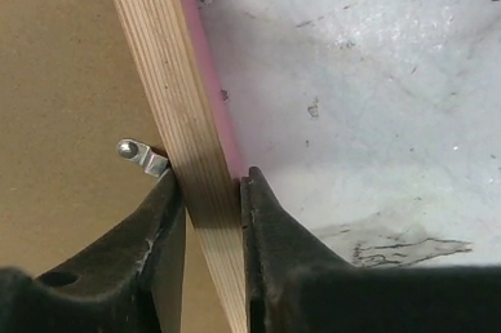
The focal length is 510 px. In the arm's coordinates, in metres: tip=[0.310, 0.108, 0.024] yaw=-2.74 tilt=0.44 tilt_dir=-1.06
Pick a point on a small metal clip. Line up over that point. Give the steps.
Small metal clip: pixel (132, 151)
Spot straight below the gripper: (221, 179)
Gap right in the picture ≈ -0.028 m
Gap up in the picture ≈ 0.006 m
Picture right, in the arm's axes = (cos(yaw), sin(yaw)) = (cos(-2.74), sin(-2.74)) = (-0.920, -0.391)
Picture up, in the arm's axes = (-sin(yaw), cos(yaw)) = (0.391, -0.920)
Move = gap right * picture right + gap up * picture up = -0.028 * (-0.920, -0.391) + 0.006 * (0.391, -0.920) = (0.028, 0.005) m
Goal = tip + move = (0.310, 0.108) + (0.028, 0.005) = (0.338, 0.113) m
Length of the move = sqrt(0.028^2 + 0.005^2) = 0.028 m
Lined up before moving (within 0.02 m)? 0.028 >= 0.02, so no
